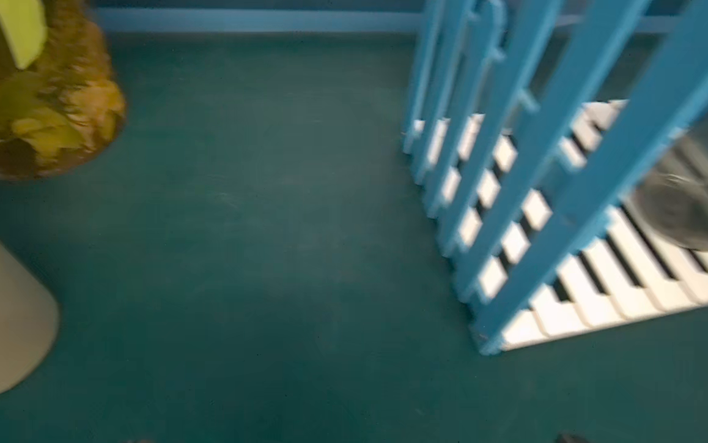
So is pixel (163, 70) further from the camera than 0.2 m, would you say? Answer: Yes.
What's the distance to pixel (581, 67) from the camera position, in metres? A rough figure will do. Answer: Approximately 0.15 m.
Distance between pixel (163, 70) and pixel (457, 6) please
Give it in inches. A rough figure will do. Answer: approx 12 in
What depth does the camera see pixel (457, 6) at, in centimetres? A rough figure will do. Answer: Looks like 24 cm.
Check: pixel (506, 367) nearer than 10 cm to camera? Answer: No.
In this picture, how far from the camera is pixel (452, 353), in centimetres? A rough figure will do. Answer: Maybe 27 cm.
